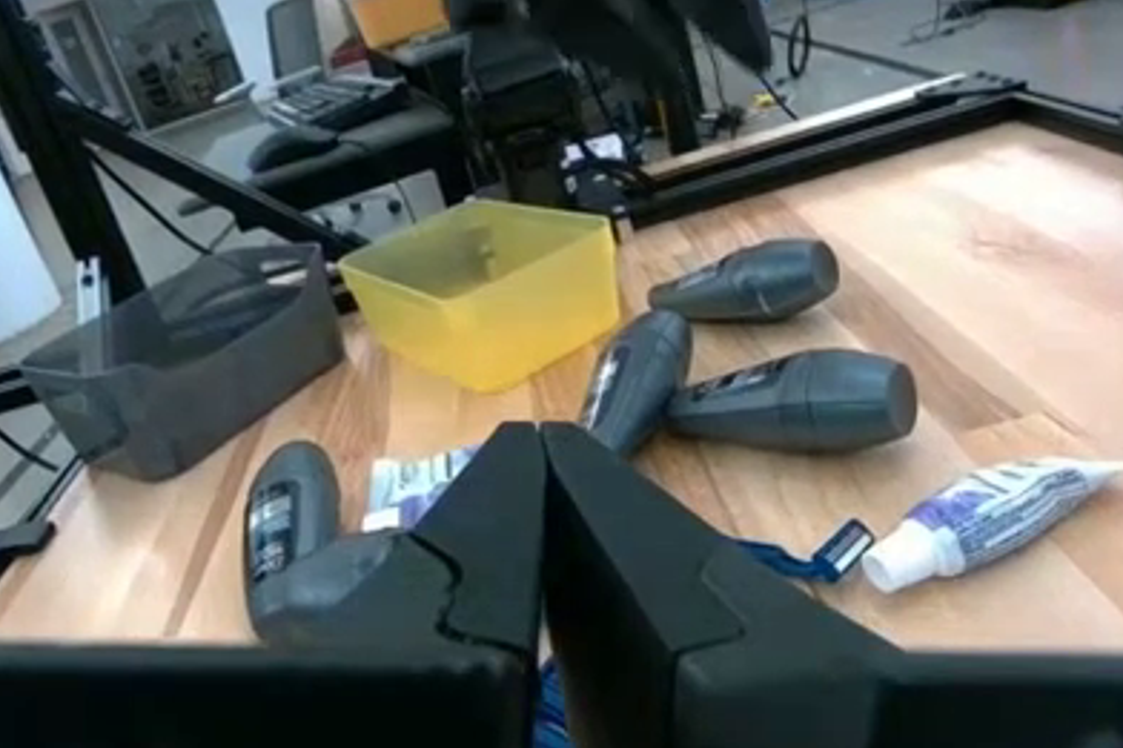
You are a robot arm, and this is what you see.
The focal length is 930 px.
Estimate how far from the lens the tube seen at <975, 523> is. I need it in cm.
31.5
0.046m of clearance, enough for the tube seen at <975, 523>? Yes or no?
Yes
